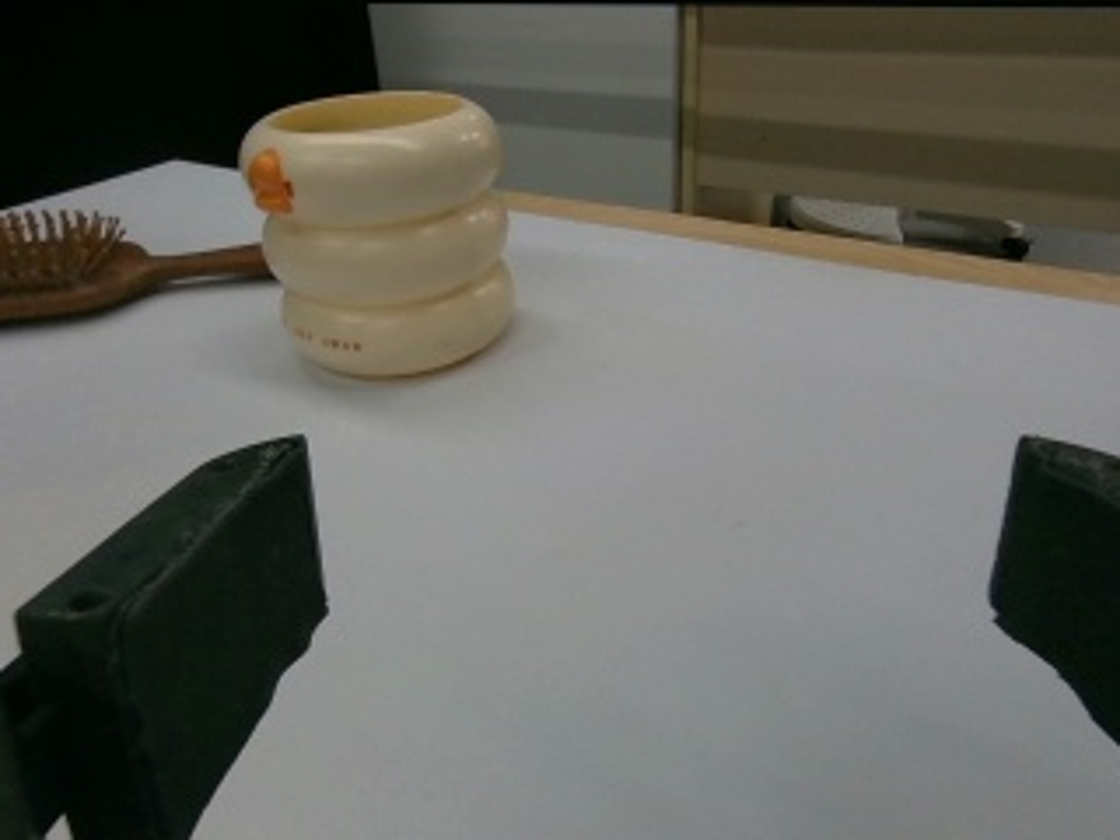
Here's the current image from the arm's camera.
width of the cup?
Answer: Around 3.9in.
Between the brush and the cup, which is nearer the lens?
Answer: The cup.
